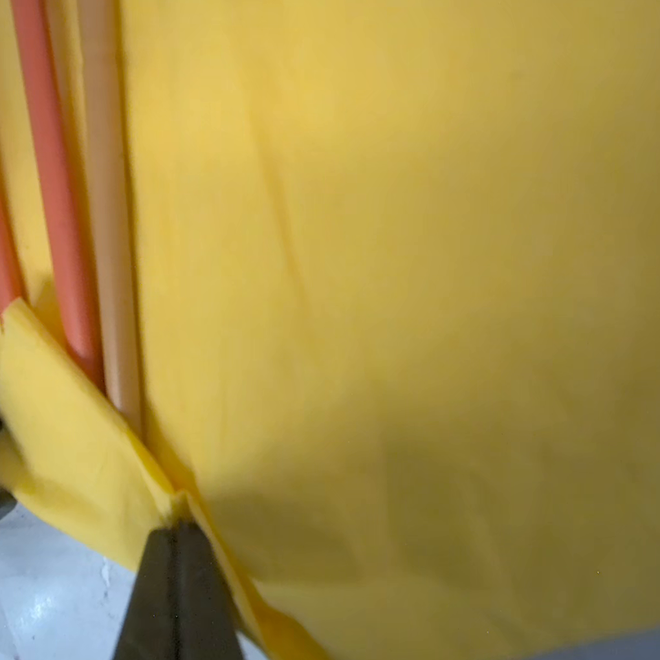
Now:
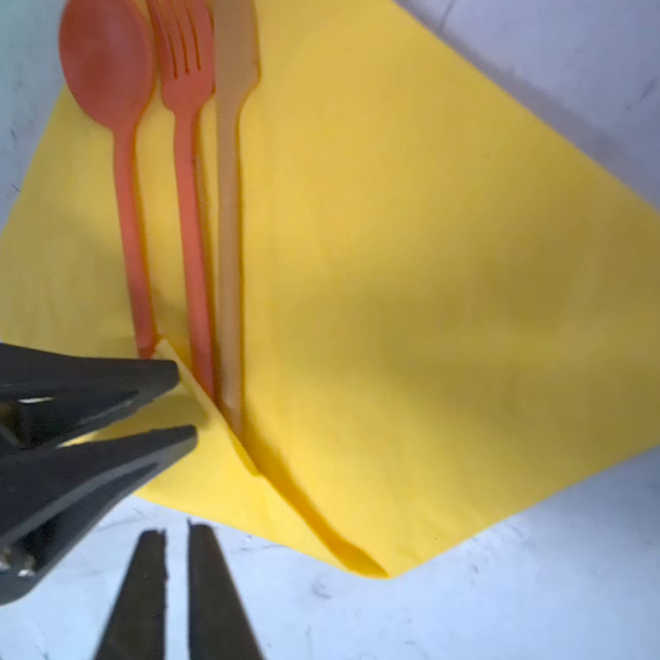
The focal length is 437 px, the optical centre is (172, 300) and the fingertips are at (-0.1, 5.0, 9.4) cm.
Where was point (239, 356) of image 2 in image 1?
[129, 324]
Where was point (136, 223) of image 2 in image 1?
out of view
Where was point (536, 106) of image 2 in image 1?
out of view
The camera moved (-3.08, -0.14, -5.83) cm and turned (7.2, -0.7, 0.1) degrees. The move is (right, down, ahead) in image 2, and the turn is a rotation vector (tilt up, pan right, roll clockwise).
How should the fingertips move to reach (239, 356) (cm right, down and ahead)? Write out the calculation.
Same point in image 1: (129, 324)
Lens distortion: small
Without the rotation = (129, 324) rotated by (-7.2, 0.7, -0.1) degrees = (134, 380)
Parallax in x = 134 - 239 = -105 px
Pixels from centre = 134 - 172 = -38 px
Depth = (focal length * move right - pixels from centre * move ahead) / parallax = (437 * (-3.08) - (-38) * (-5.83)) / (-105) = (-1345.96 - 221.54) / (-105) = -1567.5 / (-105) = 14.9 cm
Right of the camera = (x - centre x) * depth / focal length = (239 - 172) * 14.9 / 437 = 2.3 cm
Down from the camera = (y - centre y) * depth / focal length = (356 - 300) * 14.9 / 437 = 1.9 cm
From the fingertips = (right, down, depth) - fingertips = (2.3, 1.9, 14.9) - (-0.1, 5.0, 9.4) = (2.4, -3.1, 5.5) cm
Is that point where the fingertips would close? no
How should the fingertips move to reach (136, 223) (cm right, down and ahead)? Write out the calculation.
Same point in image 1: out of view, so can't triangulate
Estimated depth: about 16.3 cm
Right of the camera: about -1.3 cm
Down from the camera: about -2.7 cm
From the fingertips = (right, down, depth) - fingertips = (-1.3, -2.7, 16.3) - (-0.1, 5.0, 9.4) = (-1.2, -7.7, 6.9) cm
Is that point where the fingertips would close? no
